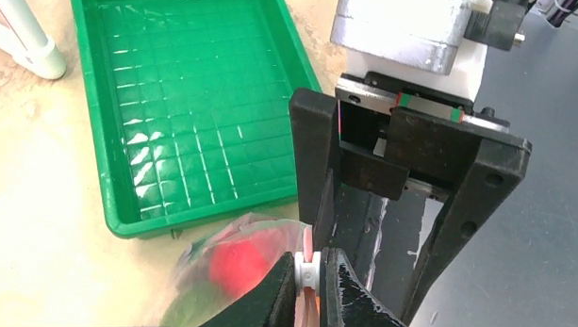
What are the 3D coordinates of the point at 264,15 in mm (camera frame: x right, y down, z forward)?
(-33, -209, 595)

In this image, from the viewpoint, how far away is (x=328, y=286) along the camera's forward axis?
102mm

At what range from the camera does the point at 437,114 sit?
0.568 ft

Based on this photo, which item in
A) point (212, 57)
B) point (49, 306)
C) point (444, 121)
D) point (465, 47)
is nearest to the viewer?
point (465, 47)

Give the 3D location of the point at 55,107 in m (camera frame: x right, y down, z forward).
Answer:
(-0.265, -0.063, 0.500)

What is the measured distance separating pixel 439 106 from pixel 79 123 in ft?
1.449

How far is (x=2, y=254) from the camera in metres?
0.417

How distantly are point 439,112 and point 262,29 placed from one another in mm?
465

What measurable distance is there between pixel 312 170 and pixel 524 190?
43.7 cm

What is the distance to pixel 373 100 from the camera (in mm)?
185

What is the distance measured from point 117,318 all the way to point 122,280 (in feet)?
0.121

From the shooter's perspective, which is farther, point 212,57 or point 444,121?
point 212,57

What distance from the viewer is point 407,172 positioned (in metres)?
0.213

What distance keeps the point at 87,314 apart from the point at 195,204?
0.477 ft

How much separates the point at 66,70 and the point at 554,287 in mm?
651

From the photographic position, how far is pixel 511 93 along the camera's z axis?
0.594 metres

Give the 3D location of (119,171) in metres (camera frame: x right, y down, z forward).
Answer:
(-0.173, 0.010, 0.438)

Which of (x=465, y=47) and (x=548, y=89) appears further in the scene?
(x=548, y=89)

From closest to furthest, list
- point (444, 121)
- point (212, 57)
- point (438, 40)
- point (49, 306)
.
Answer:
1. point (438, 40)
2. point (444, 121)
3. point (49, 306)
4. point (212, 57)

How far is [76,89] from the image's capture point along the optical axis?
20.27 inches

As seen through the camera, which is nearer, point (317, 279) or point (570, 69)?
point (317, 279)

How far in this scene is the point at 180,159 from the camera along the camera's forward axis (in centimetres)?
48.5

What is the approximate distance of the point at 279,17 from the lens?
1.784 feet
